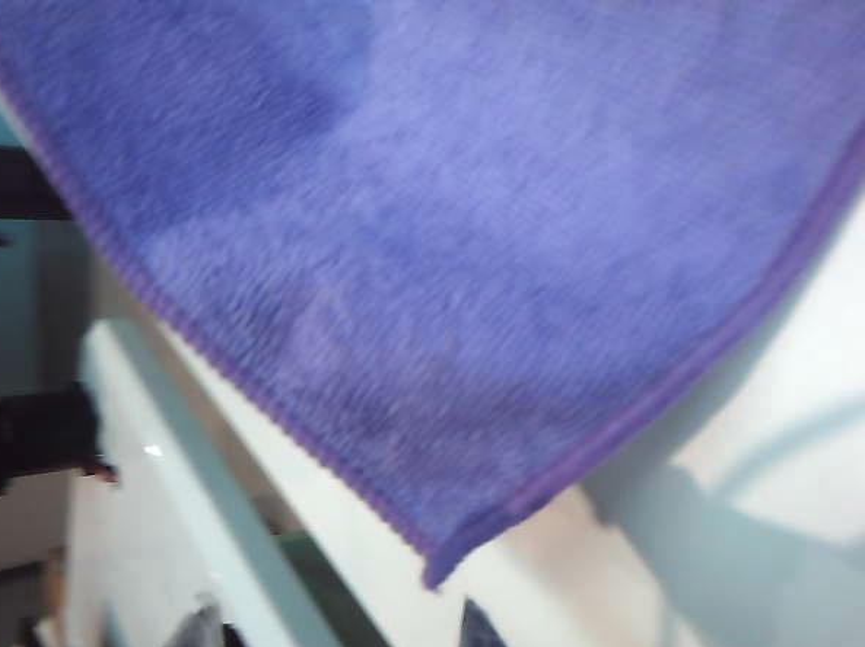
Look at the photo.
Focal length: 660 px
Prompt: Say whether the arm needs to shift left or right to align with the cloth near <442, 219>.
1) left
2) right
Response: 2) right

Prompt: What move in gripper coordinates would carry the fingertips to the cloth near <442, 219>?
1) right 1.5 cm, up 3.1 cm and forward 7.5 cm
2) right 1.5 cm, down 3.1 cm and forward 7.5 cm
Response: 1) right 1.5 cm, up 3.1 cm and forward 7.5 cm

